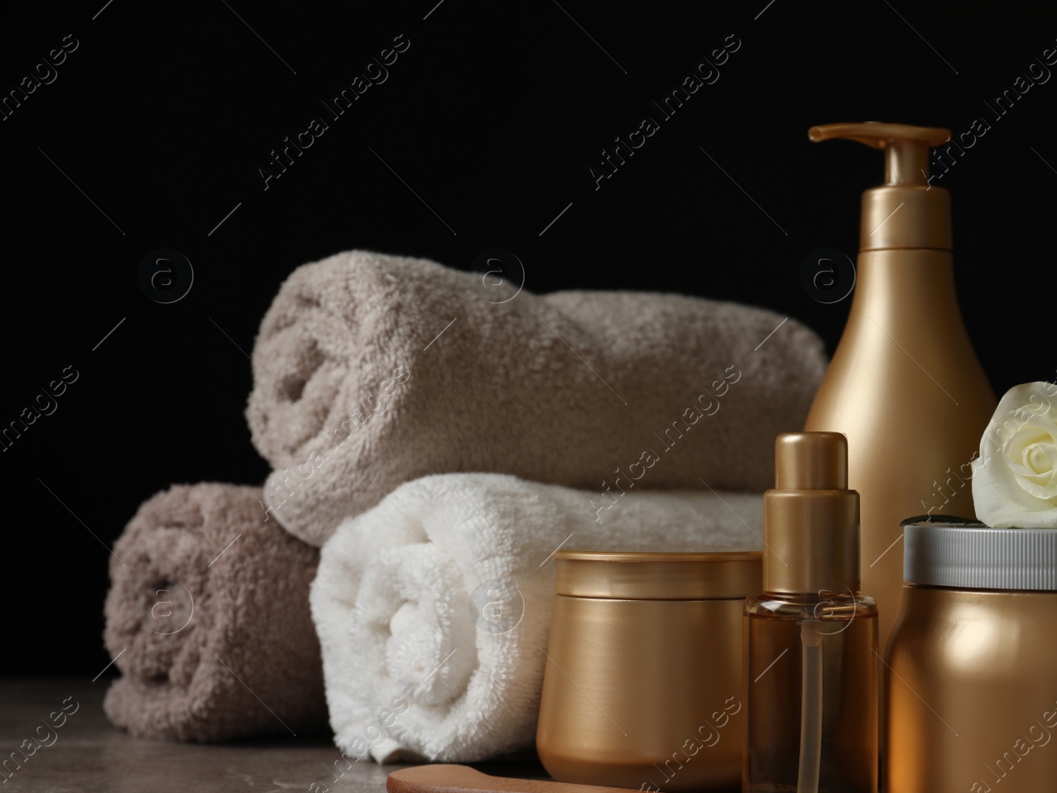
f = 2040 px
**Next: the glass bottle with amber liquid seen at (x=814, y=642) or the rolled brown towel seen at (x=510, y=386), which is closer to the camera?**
the glass bottle with amber liquid

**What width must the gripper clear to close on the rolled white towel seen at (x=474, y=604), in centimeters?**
around 9.5cm

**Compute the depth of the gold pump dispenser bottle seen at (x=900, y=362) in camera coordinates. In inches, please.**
around 26.3in

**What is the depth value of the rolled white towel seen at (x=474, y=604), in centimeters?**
around 68.4cm

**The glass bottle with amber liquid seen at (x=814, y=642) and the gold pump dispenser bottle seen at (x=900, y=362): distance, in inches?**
around 4.6in

